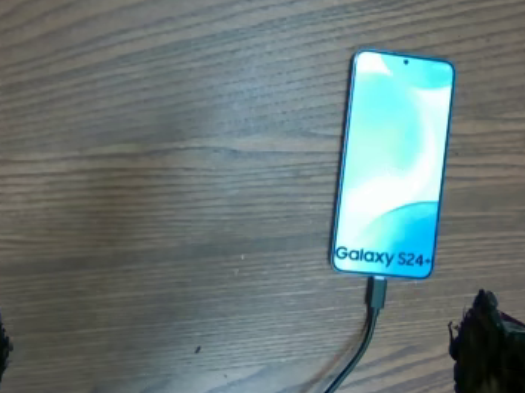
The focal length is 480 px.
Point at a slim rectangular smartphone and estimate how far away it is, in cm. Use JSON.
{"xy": [395, 165], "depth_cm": 34.1}
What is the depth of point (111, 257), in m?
0.330
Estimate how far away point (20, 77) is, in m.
0.323
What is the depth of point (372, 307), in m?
0.342
